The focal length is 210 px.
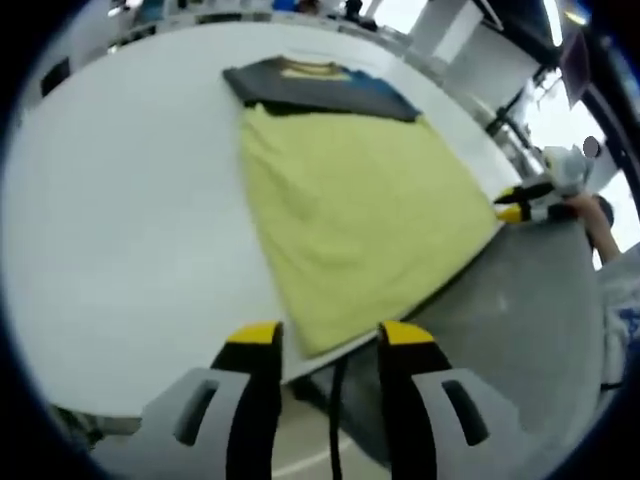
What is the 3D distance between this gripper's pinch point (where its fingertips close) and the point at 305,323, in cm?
1.3

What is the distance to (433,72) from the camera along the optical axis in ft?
8.203

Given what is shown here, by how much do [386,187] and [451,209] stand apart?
0.102 metres

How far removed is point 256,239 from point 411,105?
395 millimetres

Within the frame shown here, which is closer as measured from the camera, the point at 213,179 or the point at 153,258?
the point at 153,258

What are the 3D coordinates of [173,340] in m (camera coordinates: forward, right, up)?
(0.094, -0.096, -0.066)

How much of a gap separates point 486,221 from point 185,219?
37.5 centimetres

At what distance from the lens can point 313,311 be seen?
0.430 feet

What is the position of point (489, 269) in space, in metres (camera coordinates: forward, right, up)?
(0.239, 0.232, -0.051)

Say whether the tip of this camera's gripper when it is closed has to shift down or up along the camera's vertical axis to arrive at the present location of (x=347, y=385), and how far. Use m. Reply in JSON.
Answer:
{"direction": "down", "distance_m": 0.055}

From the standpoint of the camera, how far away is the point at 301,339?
0.121 m

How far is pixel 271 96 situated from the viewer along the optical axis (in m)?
0.206

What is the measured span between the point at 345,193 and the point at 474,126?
0.740 meters

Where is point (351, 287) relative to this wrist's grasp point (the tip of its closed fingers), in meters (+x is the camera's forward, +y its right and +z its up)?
(0.023, 0.019, 0.013)

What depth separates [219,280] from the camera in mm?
123

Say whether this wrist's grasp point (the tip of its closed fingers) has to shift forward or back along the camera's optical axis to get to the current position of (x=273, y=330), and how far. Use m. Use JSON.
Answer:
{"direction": "back", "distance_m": 0.029}

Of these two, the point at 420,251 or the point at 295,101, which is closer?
the point at 420,251

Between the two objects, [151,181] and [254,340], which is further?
[151,181]

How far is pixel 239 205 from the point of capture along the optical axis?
0.151 meters

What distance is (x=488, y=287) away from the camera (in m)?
0.220

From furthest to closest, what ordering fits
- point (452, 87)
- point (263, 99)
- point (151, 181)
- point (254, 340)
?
point (452, 87), point (263, 99), point (151, 181), point (254, 340)

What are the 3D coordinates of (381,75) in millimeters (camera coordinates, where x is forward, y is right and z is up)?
(456, 148, 439)

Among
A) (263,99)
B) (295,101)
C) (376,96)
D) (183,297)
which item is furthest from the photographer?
(376,96)

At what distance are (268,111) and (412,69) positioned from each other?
0.956 m

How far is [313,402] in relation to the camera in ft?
0.359

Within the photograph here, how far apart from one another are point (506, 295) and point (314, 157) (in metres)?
0.322

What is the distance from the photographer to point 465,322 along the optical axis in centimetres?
18.2
